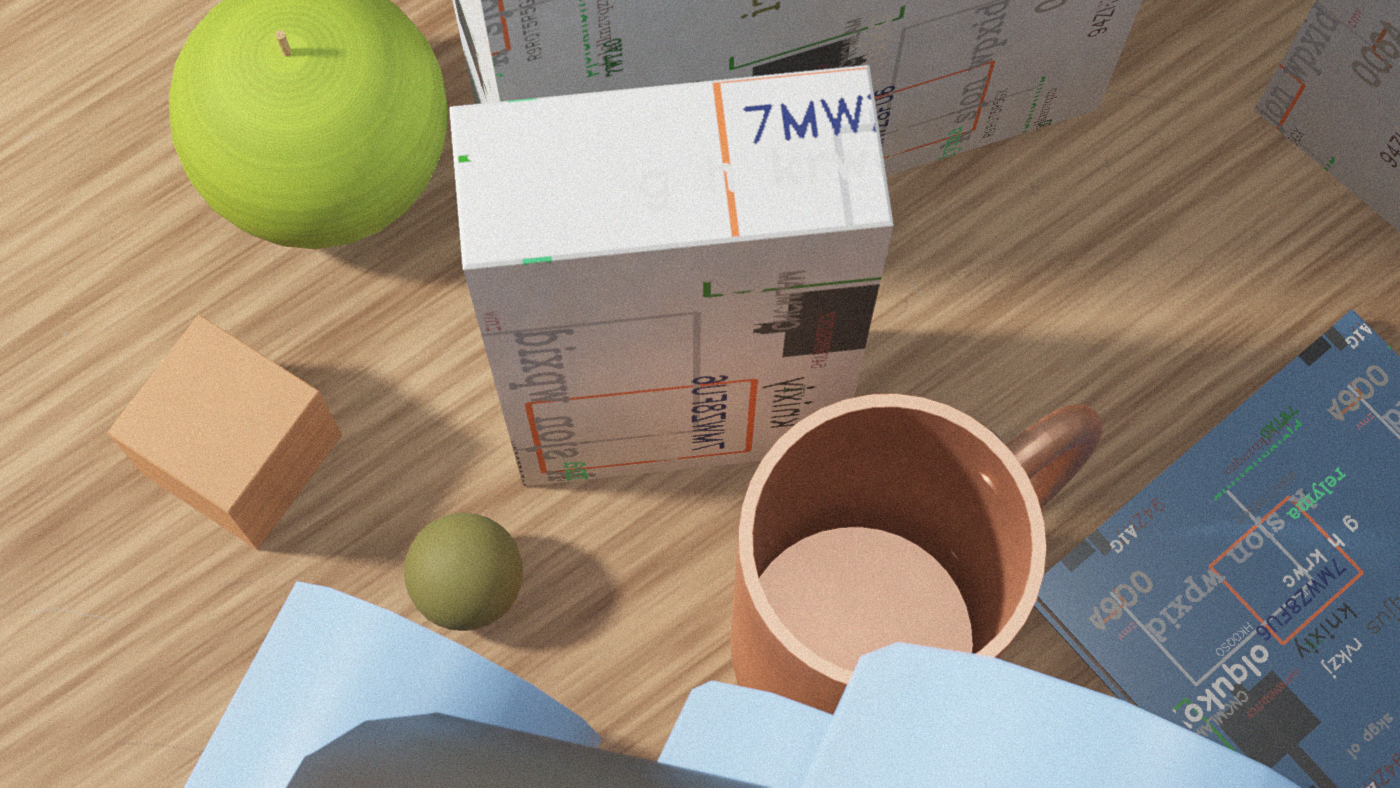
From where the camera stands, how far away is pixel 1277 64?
0.645m

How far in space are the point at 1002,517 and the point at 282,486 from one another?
0.201m

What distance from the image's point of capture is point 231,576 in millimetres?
595

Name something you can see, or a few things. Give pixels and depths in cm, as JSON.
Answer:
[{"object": "mug", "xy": [892, 538], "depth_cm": 59.4}, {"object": "block", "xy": [227, 431], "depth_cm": 56.6}]

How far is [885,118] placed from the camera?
0.592 meters

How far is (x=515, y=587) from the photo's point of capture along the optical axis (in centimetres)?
57.3

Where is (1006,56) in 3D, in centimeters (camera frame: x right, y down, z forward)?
(8.3, -9.1, 58.0)

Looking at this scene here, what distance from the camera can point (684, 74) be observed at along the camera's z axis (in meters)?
0.526

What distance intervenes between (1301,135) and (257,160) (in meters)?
0.301

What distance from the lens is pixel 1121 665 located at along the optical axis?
0.577m

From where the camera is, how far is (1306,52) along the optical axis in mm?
597

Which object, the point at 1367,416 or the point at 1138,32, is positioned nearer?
the point at 1367,416

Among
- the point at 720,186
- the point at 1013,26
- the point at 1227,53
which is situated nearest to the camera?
the point at 720,186

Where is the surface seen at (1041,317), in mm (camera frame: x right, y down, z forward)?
(99, -22, 619)

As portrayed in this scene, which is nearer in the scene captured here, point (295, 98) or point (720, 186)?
point (720, 186)

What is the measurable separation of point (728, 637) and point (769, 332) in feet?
0.391

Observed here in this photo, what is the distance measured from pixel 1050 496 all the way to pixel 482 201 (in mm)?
192

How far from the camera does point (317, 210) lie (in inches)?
22.72
